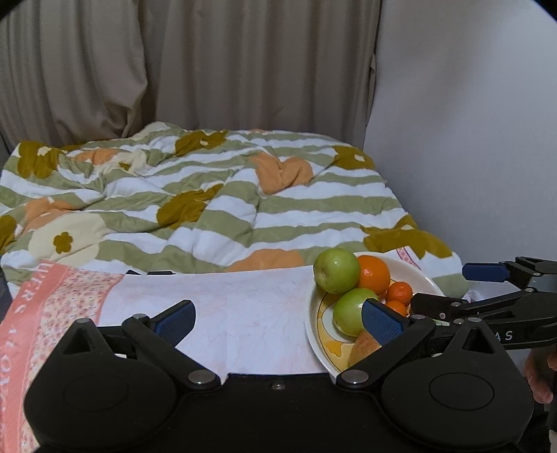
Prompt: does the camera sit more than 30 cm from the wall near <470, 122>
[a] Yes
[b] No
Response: [a] Yes

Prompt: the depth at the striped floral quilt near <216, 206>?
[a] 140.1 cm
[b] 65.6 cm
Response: [b] 65.6 cm

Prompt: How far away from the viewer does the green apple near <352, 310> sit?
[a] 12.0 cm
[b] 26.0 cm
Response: [b] 26.0 cm

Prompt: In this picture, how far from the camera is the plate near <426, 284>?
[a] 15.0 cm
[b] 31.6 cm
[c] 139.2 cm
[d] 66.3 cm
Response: [b] 31.6 cm

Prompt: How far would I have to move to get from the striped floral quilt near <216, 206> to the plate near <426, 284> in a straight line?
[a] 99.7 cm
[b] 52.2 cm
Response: [b] 52.2 cm

